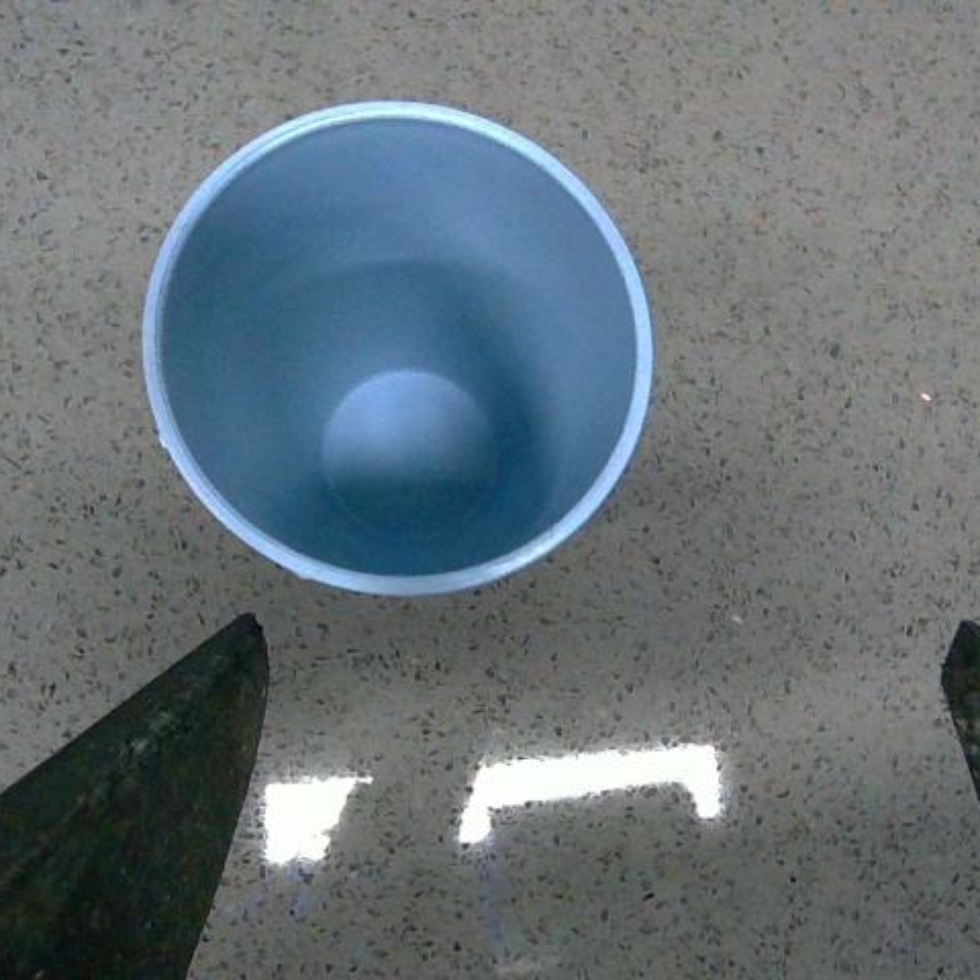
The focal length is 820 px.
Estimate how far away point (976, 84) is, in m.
0.270
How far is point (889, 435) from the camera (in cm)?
24.5
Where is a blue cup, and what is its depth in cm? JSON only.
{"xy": [401, 341], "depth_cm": 21.3}
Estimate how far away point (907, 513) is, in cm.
24.2
